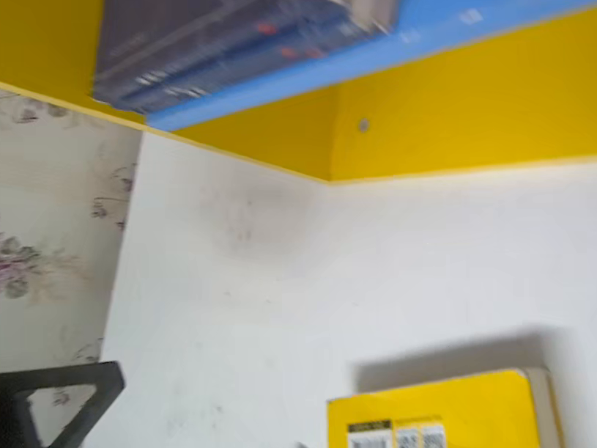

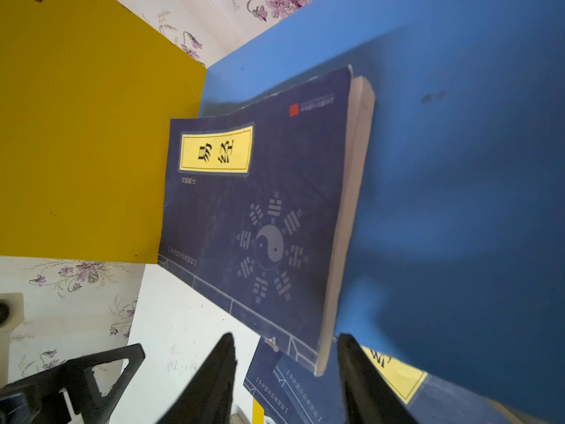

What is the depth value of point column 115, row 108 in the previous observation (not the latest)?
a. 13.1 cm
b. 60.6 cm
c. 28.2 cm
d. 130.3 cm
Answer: c. 28.2 cm
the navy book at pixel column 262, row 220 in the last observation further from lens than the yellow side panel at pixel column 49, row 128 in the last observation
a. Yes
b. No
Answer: b. No
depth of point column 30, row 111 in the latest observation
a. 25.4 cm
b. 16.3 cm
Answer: b. 16.3 cm
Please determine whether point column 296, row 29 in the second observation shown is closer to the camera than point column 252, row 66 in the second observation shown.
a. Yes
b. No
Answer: a. Yes
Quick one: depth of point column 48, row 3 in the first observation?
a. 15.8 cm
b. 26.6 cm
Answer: b. 26.6 cm
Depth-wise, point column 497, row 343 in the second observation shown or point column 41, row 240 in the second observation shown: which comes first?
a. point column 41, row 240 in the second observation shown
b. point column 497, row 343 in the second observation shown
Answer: b. point column 497, row 343 in the second observation shown
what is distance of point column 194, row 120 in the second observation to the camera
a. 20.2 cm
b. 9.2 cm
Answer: a. 20.2 cm
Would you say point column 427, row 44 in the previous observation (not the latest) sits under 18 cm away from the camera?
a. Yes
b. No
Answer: a. Yes
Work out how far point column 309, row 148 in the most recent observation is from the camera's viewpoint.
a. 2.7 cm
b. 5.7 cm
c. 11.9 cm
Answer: c. 11.9 cm
